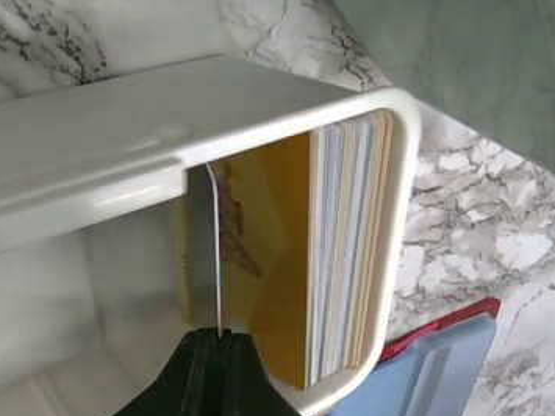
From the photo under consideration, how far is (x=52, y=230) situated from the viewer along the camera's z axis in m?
0.099

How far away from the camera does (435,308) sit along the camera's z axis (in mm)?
339

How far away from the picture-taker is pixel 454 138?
278 millimetres

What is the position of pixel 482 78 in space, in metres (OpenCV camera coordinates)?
(0.051, -0.032, 0.158)

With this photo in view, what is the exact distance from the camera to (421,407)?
0.356 meters

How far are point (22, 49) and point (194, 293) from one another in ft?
0.255

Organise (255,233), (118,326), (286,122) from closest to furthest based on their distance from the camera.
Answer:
(286,122) → (255,233) → (118,326)

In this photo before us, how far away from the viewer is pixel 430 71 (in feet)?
0.593

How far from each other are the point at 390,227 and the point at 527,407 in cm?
46.1

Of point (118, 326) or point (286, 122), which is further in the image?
point (118, 326)

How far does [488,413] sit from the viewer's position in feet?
1.574

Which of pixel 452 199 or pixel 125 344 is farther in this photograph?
pixel 452 199

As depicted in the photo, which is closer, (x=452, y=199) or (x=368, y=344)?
(x=368, y=344)

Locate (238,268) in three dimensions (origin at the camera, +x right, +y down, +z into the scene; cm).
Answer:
(-1.1, 1.7, 17.5)

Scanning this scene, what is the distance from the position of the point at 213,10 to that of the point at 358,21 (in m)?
0.043

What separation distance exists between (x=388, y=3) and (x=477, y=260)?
8.59 inches

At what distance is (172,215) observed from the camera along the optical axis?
0.169 metres

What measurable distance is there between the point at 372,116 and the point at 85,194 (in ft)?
0.233

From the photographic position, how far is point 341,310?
169 millimetres

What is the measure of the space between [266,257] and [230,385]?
0.210 feet

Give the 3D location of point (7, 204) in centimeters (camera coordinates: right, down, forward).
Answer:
(-4.2, -0.1, 9.5)

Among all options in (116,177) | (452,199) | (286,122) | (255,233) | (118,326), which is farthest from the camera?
(452,199)

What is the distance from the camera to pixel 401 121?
0.484 feet
